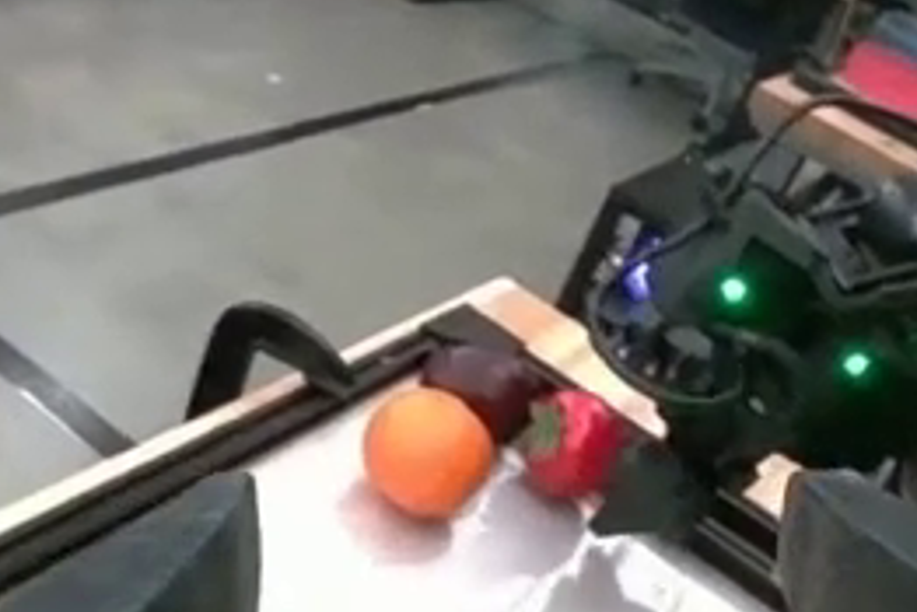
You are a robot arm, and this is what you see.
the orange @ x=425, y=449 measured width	0.073 m.
